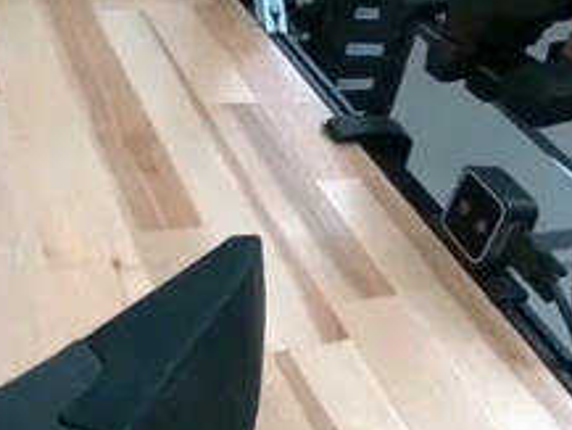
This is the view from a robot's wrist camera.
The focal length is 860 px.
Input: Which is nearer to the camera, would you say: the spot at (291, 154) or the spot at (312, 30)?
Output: spot at (291, 154)
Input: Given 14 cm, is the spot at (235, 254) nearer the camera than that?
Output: yes
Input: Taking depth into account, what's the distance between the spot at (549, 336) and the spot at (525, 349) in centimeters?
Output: 1.7
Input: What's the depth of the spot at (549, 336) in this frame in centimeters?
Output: 46.6
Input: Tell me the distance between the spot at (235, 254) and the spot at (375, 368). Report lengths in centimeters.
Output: 33.9
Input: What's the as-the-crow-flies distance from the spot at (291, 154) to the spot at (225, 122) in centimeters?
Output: 5.3
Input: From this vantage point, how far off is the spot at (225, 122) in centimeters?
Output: 59.3
